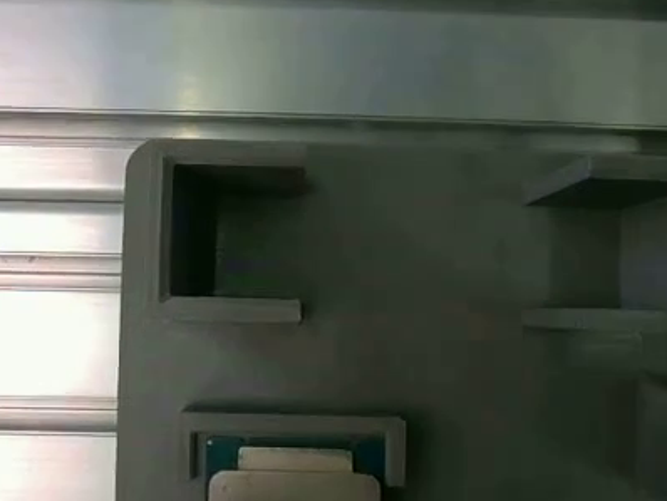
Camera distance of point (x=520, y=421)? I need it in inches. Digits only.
7.0
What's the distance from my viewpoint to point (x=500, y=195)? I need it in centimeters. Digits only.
18.1
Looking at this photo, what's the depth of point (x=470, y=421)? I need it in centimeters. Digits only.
17.7
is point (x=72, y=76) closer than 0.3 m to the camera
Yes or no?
Yes.
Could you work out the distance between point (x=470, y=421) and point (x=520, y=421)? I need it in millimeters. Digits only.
14
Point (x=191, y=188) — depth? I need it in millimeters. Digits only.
153
